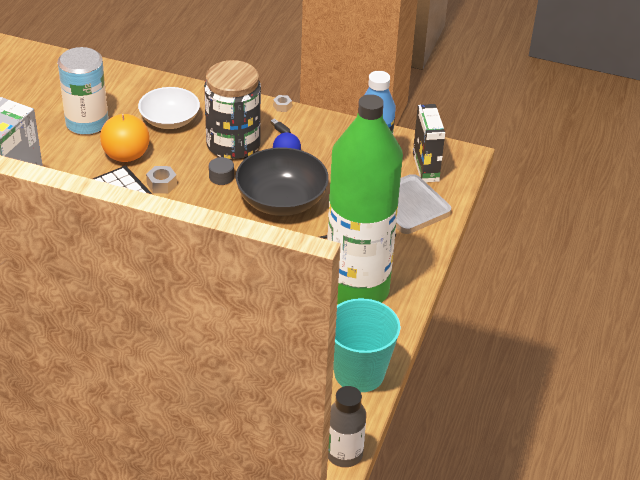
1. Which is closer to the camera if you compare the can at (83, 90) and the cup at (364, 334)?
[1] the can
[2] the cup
2
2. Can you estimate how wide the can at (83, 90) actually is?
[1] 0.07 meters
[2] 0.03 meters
1
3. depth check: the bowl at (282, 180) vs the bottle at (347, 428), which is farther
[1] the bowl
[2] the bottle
1
